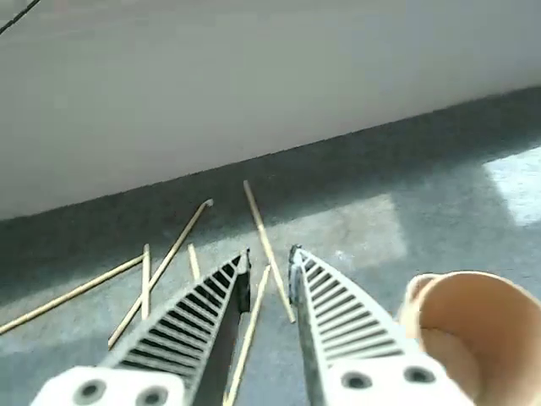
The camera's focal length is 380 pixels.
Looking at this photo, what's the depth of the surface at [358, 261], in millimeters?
The camera is 419 millimeters from the surface at [358, 261].
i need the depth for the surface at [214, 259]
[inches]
The depth is 16.7 inches.
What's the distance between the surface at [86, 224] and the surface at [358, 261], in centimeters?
My estimate is 32.1 centimeters.
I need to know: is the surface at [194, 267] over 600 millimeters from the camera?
No
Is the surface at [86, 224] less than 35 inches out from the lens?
Yes
